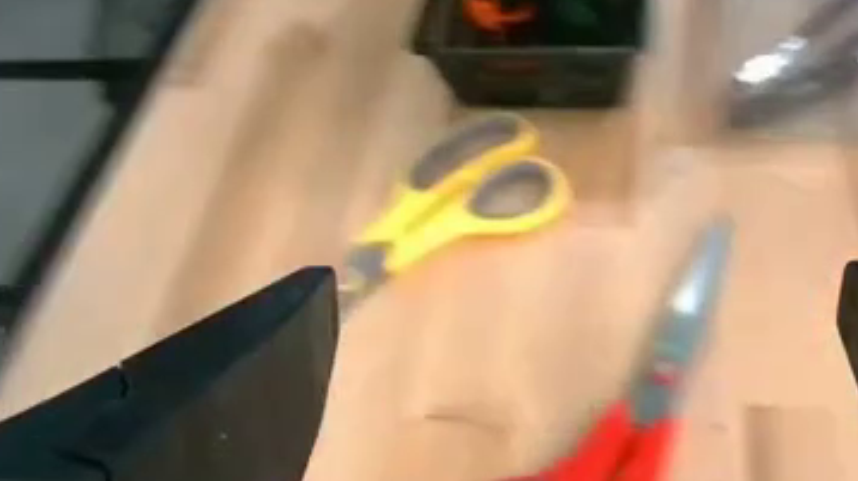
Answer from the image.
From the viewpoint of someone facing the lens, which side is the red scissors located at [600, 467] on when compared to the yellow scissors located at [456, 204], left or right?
left
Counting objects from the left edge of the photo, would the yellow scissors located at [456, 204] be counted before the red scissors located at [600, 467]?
yes
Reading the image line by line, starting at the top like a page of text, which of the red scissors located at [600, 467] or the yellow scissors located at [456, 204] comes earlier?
the yellow scissors
